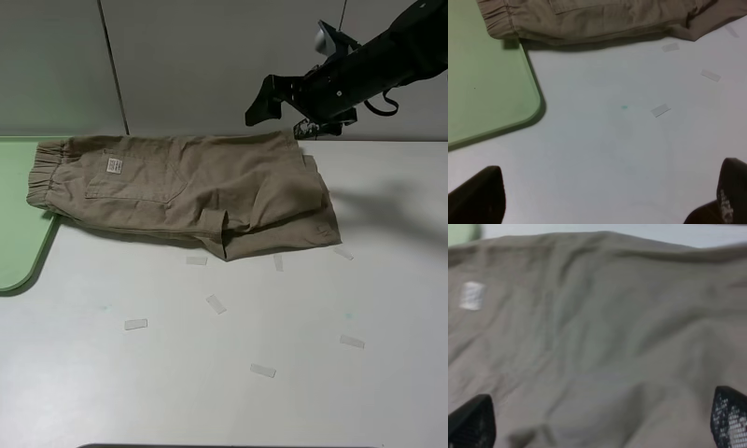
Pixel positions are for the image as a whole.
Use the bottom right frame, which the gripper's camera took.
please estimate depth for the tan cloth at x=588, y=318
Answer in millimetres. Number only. 273
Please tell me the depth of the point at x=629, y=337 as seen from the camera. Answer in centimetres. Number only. 24.9
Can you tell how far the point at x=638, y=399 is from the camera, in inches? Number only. 9.2
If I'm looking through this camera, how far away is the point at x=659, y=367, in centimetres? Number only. 23.1
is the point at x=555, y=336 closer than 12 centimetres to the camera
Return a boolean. false
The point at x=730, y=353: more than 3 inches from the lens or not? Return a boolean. true
